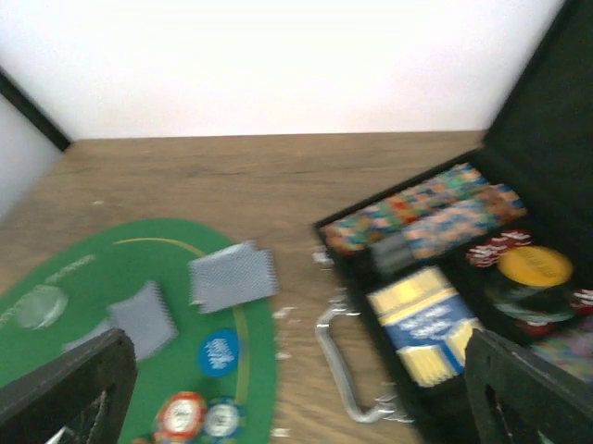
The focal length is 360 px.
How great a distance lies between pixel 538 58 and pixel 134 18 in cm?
48.8

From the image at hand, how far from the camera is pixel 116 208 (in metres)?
0.59

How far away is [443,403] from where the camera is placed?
27.9cm

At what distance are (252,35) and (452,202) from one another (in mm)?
317

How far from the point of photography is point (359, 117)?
19.98 inches

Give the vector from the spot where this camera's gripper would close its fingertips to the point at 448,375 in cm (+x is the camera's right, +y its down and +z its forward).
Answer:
(11.9, 8.5, 18.5)

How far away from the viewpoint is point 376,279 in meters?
0.36

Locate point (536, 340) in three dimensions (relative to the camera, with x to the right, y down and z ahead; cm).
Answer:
(18.4, 9.0, 27.1)

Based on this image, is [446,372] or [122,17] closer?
[446,372]

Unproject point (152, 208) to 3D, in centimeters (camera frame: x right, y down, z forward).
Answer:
(-22.1, -2.1, 55.9)

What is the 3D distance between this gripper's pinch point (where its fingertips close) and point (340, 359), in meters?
0.26

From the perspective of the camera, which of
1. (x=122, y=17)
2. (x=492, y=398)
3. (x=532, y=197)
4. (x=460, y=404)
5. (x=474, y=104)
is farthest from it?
(x=122, y=17)

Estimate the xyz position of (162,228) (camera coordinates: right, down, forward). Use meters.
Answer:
(-0.191, 0.009, 0.522)

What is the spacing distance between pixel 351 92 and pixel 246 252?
0.826 ft

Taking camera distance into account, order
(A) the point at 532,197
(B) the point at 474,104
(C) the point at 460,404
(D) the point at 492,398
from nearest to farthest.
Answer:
(D) the point at 492,398
(C) the point at 460,404
(A) the point at 532,197
(B) the point at 474,104

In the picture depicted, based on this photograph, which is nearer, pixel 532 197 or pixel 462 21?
pixel 532 197

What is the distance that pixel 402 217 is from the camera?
365 millimetres

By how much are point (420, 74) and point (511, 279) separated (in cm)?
25.6

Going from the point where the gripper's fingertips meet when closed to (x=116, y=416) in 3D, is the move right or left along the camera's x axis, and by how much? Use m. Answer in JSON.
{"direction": "left", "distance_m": 0.045}

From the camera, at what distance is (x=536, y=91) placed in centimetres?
34.3

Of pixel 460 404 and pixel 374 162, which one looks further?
pixel 374 162

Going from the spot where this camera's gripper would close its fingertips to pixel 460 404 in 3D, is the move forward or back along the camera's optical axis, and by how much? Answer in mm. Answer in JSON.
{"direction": "forward", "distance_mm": 183}

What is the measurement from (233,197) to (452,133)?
1.011 ft

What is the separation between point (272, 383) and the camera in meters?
0.34

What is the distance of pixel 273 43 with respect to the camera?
453 millimetres

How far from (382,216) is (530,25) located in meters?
0.23

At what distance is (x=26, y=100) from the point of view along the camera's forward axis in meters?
0.72
